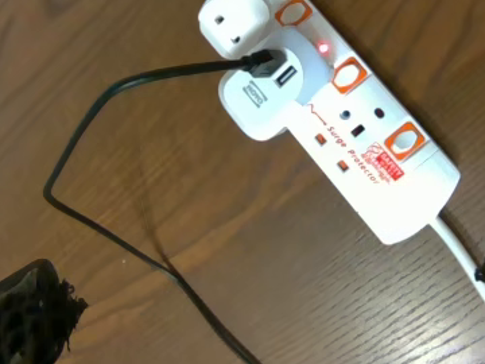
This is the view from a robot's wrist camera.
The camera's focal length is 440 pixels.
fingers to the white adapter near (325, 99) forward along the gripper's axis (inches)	8
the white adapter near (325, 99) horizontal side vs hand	right
